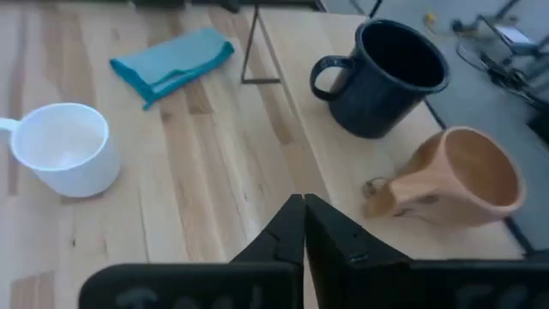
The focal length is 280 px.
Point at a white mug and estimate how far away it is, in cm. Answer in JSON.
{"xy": [68, 148], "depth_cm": 35.7}
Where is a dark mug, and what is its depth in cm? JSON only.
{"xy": [386, 75], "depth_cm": 24.8}
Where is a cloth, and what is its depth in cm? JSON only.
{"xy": [172, 62], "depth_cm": 47.9}
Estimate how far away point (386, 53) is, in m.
0.315
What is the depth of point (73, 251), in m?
0.318
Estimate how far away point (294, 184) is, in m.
0.437
